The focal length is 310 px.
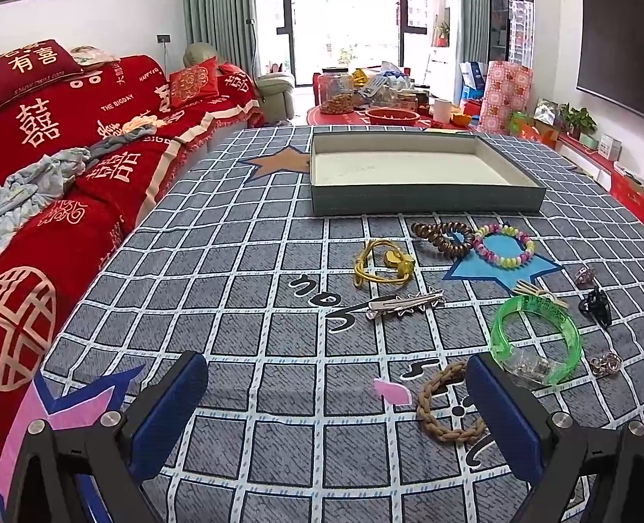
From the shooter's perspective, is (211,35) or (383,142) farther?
(211,35)

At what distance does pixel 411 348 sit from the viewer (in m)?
0.19

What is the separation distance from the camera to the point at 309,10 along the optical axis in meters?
3.45

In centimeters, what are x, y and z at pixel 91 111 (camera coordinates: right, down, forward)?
(-124.1, -79.7, 115.5)

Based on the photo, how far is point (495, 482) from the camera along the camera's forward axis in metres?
0.11

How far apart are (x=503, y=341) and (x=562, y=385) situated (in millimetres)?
58

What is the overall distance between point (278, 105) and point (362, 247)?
252.0 centimetres

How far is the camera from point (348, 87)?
1383mm

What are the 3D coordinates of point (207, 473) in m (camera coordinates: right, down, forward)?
(-0.062, 0.112, 0.127)

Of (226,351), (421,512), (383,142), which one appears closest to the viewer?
(421,512)

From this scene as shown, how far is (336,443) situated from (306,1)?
509.6cm

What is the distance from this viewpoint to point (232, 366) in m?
0.18

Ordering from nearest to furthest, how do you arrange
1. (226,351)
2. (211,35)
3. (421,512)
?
(421,512), (226,351), (211,35)

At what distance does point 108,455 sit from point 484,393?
0.360 ft

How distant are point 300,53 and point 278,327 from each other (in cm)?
495.1

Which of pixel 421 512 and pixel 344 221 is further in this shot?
pixel 344 221

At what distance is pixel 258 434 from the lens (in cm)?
14.8

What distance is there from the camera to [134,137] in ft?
3.50

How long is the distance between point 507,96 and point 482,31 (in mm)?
1184

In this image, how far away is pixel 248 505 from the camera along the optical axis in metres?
0.11

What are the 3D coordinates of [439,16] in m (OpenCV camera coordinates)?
(1.641, -3.545, 3.147)

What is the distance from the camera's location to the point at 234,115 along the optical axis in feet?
5.84

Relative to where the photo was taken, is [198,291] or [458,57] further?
[458,57]
